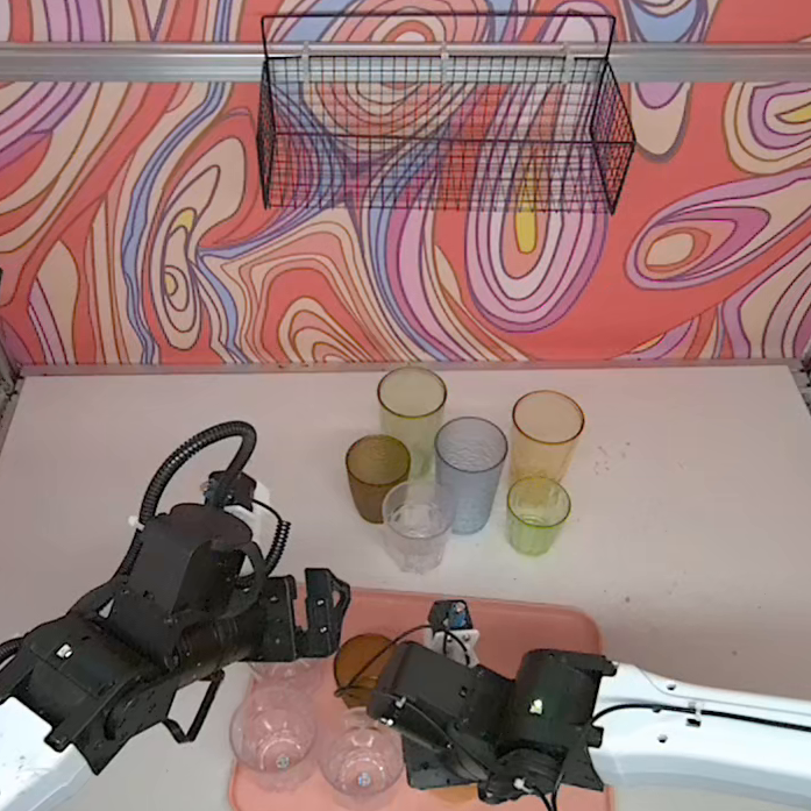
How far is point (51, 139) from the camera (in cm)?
100.3
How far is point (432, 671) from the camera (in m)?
0.589
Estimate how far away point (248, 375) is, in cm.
126.4
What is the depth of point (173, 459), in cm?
52.8
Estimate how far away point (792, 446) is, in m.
1.160
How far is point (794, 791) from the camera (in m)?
0.471
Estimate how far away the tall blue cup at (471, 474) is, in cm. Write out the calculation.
Edge pixels: (471, 412), (471, 535)
Real size ≈ 15.2 cm
Size in pixels = 535 − 412 = 123 px
Focal length ≈ 850 px
Depth = focal length × real size / size in pixels = 850 × 15.2 / 123 = 105.0 cm
